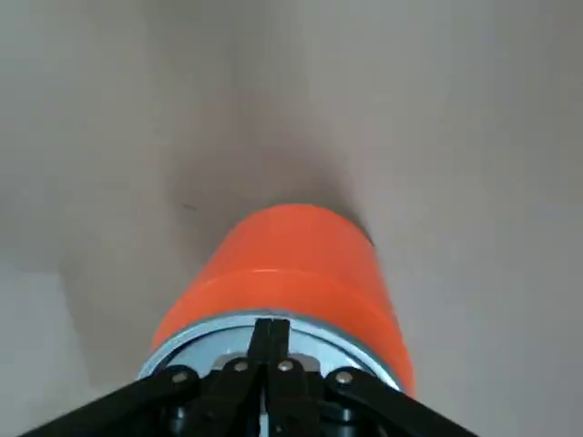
* **point (x=475, y=418) z-depth:** 0.427 m
* **point (x=498, y=256) range from camera:** 0.365 m
* **depth at the red trash bin near (x=291, y=264):** 0.217 m
* **greater camera distance (point (x=453, y=393), point (x=83, y=409)):** point (x=453, y=393)
* **point (x=104, y=151) camera depth:** 0.361 m
